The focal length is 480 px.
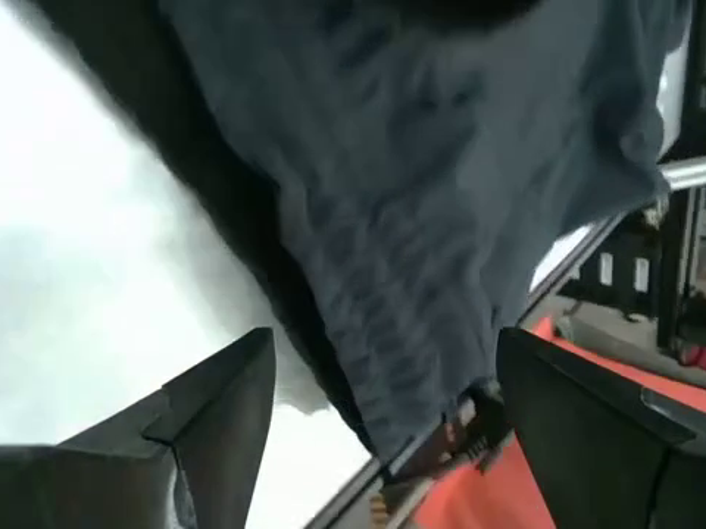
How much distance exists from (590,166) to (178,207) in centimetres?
28.1

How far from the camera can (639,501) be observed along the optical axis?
63mm

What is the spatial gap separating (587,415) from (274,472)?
14.9 cm

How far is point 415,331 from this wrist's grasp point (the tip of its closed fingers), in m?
0.048

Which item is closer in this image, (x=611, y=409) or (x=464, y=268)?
(x=611, y=409)

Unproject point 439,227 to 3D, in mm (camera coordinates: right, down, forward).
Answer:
(28, -12, 158)

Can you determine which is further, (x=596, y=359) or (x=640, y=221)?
(x=596, y=359)

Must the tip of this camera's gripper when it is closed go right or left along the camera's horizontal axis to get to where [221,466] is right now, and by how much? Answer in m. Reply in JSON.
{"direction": "left", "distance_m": 0.028}

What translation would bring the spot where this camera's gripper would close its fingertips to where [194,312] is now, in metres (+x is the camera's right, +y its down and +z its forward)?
(-0.059, -0.005, 0.042)

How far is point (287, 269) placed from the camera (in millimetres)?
177

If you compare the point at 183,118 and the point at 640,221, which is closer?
the point at 183,118

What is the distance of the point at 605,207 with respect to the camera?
1.071 ft

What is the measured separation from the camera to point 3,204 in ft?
0.360

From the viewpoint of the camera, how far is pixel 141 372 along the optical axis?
143 millimetres

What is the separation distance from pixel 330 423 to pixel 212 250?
0.330 ft

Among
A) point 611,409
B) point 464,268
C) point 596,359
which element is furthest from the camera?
point 596,359

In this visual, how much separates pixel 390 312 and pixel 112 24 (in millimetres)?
110

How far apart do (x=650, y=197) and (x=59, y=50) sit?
0.339m

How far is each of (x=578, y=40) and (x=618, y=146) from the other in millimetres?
76

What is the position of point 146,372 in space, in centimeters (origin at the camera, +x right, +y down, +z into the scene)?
(-6.3, 3.3, 14.4)

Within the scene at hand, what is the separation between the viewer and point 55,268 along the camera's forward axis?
0.395 ft

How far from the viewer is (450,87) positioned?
177 mm

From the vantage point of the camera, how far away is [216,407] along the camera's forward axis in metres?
0.070

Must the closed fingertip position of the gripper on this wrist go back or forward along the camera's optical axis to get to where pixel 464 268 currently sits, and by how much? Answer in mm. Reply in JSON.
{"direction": "forward", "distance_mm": 49}

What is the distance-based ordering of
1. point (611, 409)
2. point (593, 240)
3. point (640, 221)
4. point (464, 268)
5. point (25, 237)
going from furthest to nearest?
point (640, 221) → point (593, 240) → point (464, 268) → point (25, 237) → point (611, 409)

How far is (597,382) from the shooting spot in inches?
3.02

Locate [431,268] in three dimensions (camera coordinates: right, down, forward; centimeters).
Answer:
(2.5, 0.1, 15.5)
